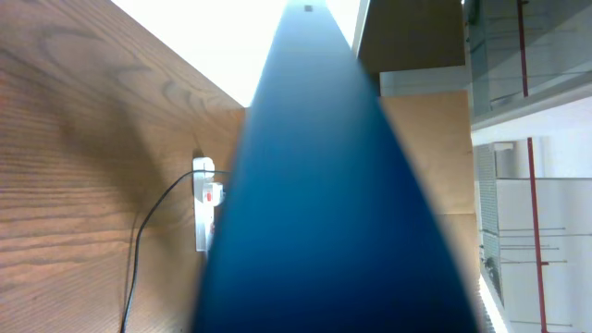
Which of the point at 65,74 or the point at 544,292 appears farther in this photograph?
the point at 544,292

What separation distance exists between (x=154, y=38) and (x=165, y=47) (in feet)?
0.103

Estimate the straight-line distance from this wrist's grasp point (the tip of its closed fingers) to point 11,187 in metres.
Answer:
0.323

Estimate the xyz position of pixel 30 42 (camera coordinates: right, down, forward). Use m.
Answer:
(-0.272, -0.127, 0.303)

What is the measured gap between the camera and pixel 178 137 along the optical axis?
59.8 cm

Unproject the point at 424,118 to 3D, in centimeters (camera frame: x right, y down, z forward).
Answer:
(41.1, -15.7, 98.0)

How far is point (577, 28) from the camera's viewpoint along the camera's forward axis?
2.656 m

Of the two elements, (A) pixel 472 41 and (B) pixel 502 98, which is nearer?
(B) pixel 502 98

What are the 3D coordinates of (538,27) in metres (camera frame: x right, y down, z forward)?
(2.298, -1.334, 2.842)

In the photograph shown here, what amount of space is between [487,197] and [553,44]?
1544 mm

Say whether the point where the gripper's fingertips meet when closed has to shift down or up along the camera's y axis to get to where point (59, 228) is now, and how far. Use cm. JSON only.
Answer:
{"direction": "down", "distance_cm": 3.4}

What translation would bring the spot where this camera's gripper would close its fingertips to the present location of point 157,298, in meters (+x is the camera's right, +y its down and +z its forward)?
(-0.234, 0.186, 0.403)

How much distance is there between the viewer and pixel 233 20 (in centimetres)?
51.0

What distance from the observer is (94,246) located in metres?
0.372

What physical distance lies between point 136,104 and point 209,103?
31.2 centimetres

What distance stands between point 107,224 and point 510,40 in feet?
12.117

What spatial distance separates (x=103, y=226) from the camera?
0.387 meters

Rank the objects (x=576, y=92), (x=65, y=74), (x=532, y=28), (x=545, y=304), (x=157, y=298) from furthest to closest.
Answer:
(x=532, y=28) → (x=545, y=304) → (x=576, y=92) → (x=157, y=298) → (x=65, y=74)

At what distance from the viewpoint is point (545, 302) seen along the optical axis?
267.2 centimetres

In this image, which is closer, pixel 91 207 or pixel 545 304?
pixel 91 207

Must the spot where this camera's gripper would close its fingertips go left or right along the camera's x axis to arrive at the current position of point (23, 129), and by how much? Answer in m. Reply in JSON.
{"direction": "left", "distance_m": 0.267}

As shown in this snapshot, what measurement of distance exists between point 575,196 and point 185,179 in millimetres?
3413

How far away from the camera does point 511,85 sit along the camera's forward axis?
290.2cm

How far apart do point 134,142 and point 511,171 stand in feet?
10.818

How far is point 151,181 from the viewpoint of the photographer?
0.500m

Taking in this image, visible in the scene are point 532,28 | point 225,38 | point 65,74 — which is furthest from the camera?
point 532,28

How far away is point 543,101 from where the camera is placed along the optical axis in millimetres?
2139
